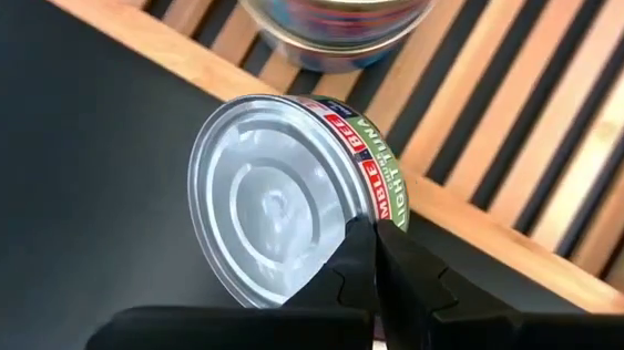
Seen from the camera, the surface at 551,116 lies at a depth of 18 centimeters.
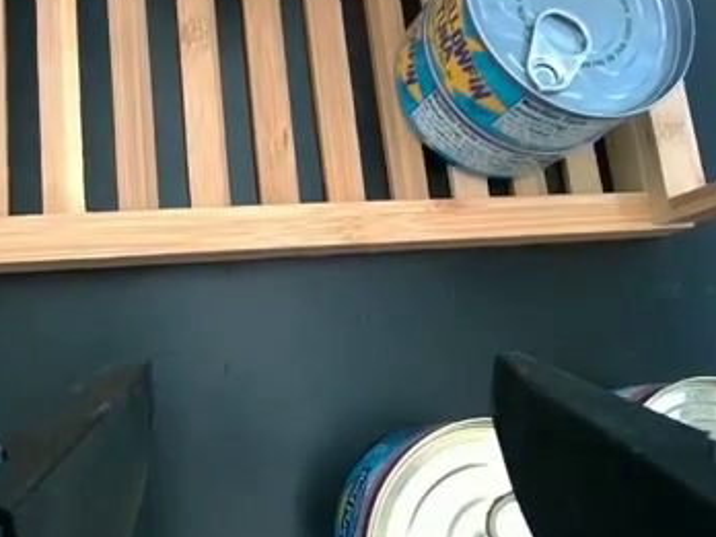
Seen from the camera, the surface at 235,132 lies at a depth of 27 centimeters.
